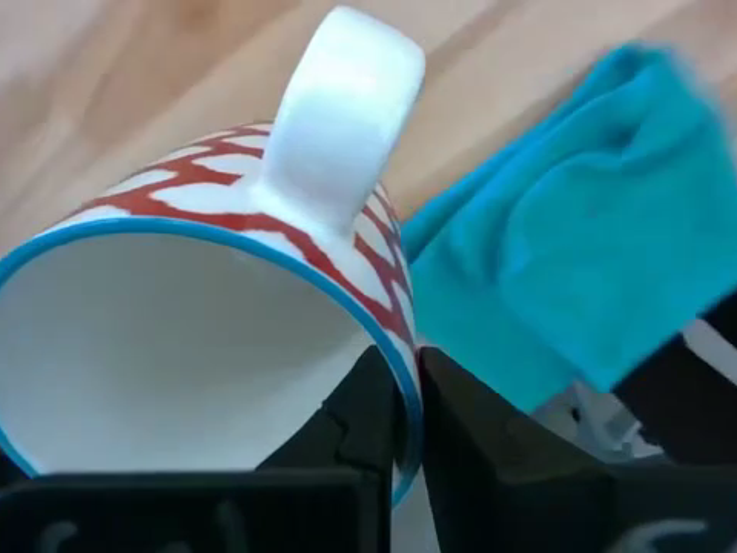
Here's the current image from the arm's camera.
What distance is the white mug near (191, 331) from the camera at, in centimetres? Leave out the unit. 12.1
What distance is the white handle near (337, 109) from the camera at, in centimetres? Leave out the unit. 8.1
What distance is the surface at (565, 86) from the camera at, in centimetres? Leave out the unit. 22.9
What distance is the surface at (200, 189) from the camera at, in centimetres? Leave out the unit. 8.4
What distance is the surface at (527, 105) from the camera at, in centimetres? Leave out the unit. 23.0
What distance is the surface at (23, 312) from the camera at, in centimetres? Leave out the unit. 9.5
